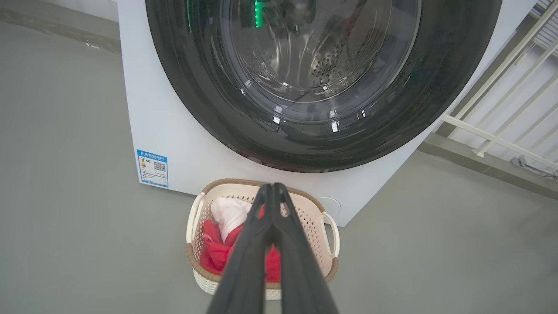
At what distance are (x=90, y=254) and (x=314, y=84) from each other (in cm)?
51.1

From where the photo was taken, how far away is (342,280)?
1.614 ft

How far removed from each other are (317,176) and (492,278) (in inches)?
28.28

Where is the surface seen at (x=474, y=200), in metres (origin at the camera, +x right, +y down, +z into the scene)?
(0.941, 0.234, 0.978)

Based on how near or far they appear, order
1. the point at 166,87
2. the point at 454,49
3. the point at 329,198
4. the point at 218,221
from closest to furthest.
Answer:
the point at 454,49
the point at 166,87
the point at 218,221
the point at 329,198

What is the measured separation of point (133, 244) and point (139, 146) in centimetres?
19.7

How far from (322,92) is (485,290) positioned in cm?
78.3

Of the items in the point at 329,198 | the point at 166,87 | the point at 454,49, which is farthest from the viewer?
the point at 329,198

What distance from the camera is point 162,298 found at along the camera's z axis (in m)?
0.360

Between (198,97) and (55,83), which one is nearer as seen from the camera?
(198,97)

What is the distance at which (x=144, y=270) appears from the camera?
385 millimetres

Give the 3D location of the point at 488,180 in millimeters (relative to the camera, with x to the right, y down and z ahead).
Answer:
(1201, 164, 1158)

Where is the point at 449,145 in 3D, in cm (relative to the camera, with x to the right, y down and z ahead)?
(98.2, -4.0, 118.7)

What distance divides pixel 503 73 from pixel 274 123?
4.127 ft

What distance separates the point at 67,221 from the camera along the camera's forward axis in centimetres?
39.8

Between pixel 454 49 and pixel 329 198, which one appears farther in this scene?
pixel 329 198

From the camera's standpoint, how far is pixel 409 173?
100.3 cm

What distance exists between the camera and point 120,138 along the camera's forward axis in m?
0.595

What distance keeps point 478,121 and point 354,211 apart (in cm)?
108.5

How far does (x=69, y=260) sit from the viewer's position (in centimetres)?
35.4

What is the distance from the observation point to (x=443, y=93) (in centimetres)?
32.2

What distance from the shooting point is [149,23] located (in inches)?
11.25

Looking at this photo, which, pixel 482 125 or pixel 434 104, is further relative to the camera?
pixel 482 125
